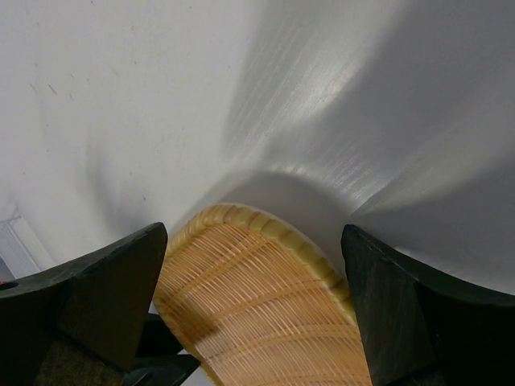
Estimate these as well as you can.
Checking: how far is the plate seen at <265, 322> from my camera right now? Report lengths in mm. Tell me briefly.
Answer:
Roughly 202 millimeters.
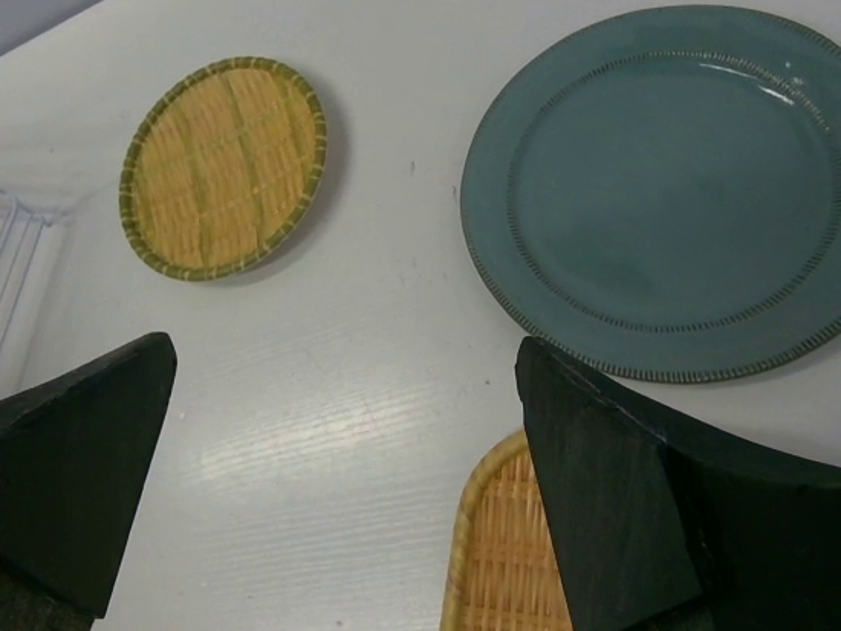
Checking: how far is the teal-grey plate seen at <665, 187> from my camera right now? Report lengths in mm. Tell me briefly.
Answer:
Roughly 335 millimeters.
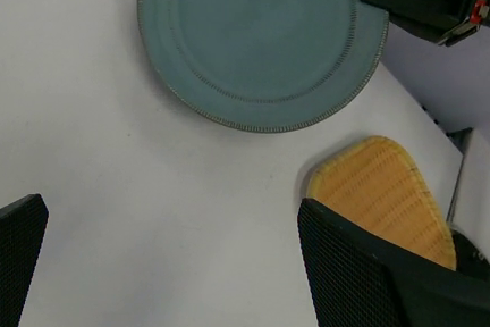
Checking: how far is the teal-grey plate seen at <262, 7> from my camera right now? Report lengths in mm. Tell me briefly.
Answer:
Roughly 398 millimeters.
